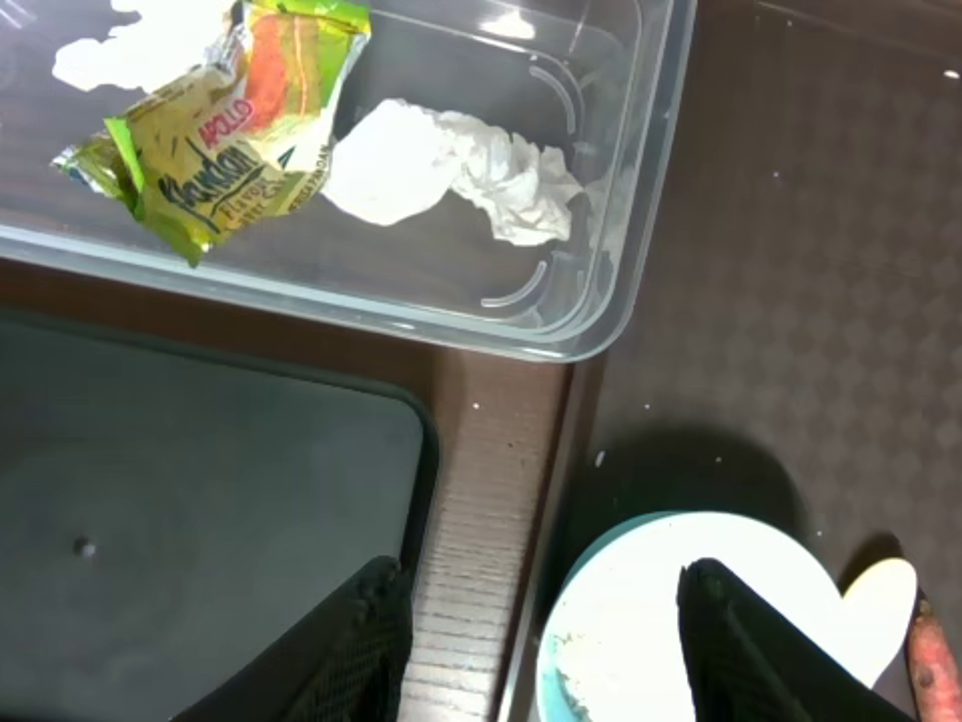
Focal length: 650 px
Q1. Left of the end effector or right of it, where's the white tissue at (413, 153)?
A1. Left.

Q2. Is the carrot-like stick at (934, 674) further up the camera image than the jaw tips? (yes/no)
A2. No.

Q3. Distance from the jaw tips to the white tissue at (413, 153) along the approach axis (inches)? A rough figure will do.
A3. 7in.

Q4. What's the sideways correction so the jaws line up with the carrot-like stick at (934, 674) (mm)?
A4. Right by 173mm.

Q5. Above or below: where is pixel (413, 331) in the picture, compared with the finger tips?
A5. Above.

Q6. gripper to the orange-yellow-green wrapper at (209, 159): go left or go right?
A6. Left.

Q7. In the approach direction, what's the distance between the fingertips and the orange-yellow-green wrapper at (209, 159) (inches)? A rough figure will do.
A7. 6in.

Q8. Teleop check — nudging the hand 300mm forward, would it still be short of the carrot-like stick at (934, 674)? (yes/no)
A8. No.

